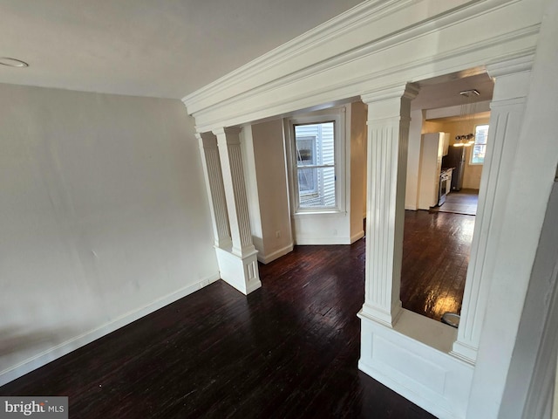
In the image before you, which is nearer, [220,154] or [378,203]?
[378,203]

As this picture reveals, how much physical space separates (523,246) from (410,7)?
3.67 ft

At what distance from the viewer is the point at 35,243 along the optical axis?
196 centimetres

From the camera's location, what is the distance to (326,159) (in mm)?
3861

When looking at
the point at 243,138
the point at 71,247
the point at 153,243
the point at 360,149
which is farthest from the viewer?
the point at 360,149

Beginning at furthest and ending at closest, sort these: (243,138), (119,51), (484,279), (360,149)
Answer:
1. (360,149)
2. (243,138)
3. (119,51)
4. (484,279)

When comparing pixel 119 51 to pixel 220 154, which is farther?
pixel 220 154

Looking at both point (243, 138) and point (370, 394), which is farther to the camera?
point (243, 138)

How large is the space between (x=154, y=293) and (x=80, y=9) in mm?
2549

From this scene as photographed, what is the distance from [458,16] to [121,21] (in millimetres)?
1520

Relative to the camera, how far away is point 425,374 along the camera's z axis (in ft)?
4.84

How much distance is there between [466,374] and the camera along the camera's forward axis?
1277 millimetres

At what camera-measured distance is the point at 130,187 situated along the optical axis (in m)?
2.37

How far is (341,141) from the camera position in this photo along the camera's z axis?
3.69 meters

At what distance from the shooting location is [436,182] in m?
5.71

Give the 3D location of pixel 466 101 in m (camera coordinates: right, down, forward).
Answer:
(3.18, -1.83, 3.94)

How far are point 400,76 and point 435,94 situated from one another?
8.85 feet

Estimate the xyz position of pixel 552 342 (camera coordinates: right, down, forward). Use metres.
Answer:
(0.78, 0.38, 0.66)

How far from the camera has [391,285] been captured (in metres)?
1.49

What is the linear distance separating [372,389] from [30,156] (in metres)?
3.20

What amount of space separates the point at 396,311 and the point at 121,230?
102 inches

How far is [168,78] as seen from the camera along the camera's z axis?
1920mm

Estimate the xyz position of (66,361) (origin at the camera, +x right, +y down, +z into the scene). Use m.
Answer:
(-1.94, 1.39, 2.11)
